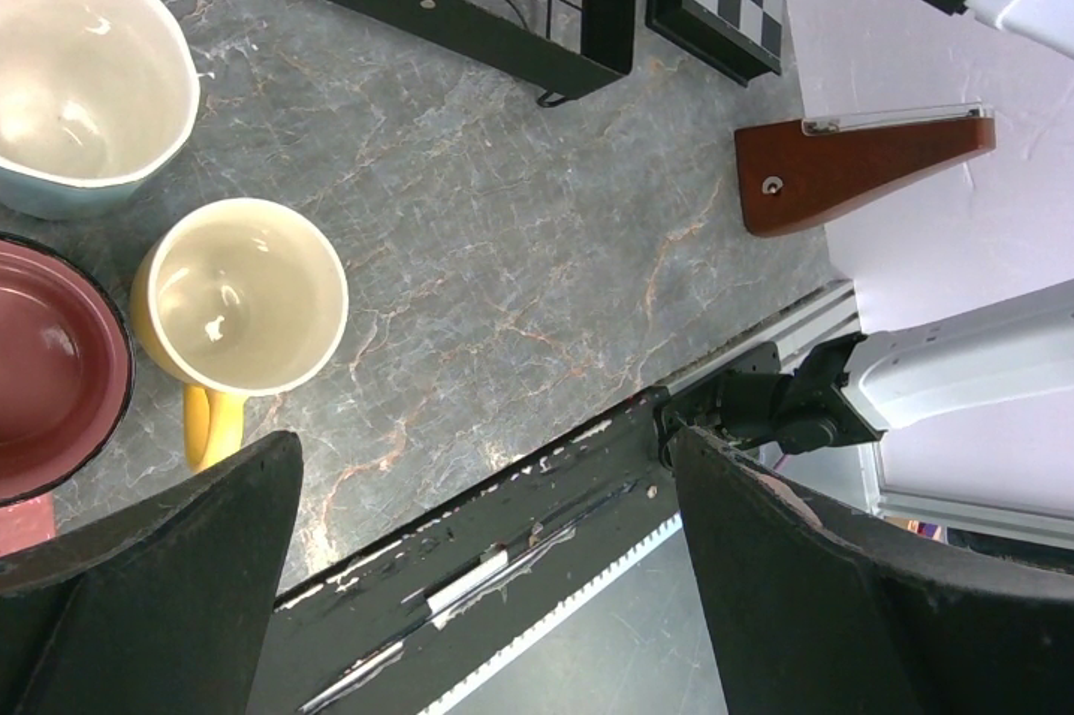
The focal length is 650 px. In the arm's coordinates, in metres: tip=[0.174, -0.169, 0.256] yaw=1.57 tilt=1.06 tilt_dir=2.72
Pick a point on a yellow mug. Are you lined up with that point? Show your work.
Yellow mug: pixel (238, 292)
Going straight down, the gripper lands at: (216, 407)
Error right in the image ≈ 0.008 m
Error up in the image ≈ 0.062 m
Image right, in the arm's axes = (cos(yaw), sin(yaw)) = (cos(1.57), sin(1.57)) = (0.001, 1.000)
Image up, in the arm's axes = (-sin(yaw), cos(yaw)) = (-1.000, 0.001)
Move = error right × image right + error up × image up = 0.008 × (0.001, 1.000) + 0.062 × (-1.000, 0.001) = (-0.062, 0.008) m
Target = tip + move = (0.174, -0.169) + (-0.062, 0.008) = (0.112, -0.161) m
Length of the move = √((-0.062)² + 0.008²) = 0.063 m
Lined up (within 0.02 m)? 0.063 ≥ 0.02, so no
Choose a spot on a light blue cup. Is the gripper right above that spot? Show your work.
Light blue cup: pixel (48, 78)
Going straight down, the gripper lands at: (216, 407)
Error right in the image ≈ -0.080 m
Error up in the image ≈ 0.151 m
Image right, in the arm's axes = (cos(yaw), sin(yaw)) = (cos(1.57), sin(1.57)) = (0.001, 1.000)
Image up, in the arm's axes = (-sin(yaw), cos(yaw)) = (-1.000, 0.001)
Move = error right × image right + error up × image up = -0.080 × (0.001, 1.000) + 0.151 × (-1.000, 0.001) = (-0.151, -0.080) m
Target = tip + move = (0.174, -0.169) + (-0.151, -0.080) = (0.023, -0.249) m
Length of the move = √((-0.151)² + (-0.080)²) = 0.171 m
Lined up (within 0.02 m)? 0.171 ≥ 0.02, so no
